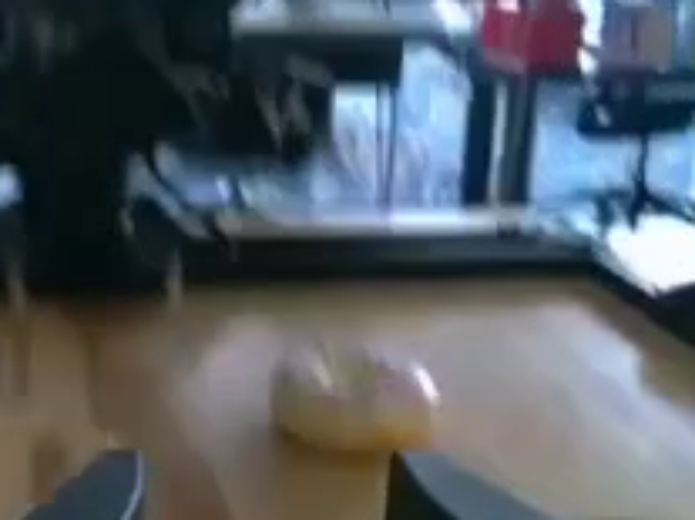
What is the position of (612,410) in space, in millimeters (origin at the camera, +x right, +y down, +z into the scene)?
(139, 82, 615)

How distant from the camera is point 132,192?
2.489 feet

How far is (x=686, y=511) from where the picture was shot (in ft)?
1.68

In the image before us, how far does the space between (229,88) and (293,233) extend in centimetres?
28.8

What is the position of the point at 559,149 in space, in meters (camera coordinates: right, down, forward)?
(0.649, -0.348, 3.641)

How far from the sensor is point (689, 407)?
2.062ft

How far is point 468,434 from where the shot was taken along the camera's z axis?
571 millimetres

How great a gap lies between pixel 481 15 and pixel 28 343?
2.27 m

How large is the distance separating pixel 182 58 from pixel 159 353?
0.17 metres

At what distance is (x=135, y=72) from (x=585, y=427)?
298 mm

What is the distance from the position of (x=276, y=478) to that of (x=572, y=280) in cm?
39.7

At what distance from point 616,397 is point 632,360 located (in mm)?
61

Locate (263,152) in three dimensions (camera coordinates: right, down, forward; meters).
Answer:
(-0.048, -0.058, 0.598)

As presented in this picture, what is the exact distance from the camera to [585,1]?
8.839 ft

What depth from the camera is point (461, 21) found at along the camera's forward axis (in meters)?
2.88

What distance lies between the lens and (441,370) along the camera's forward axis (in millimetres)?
655

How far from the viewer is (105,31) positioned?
55.2 cm

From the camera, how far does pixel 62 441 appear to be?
20.69 inches
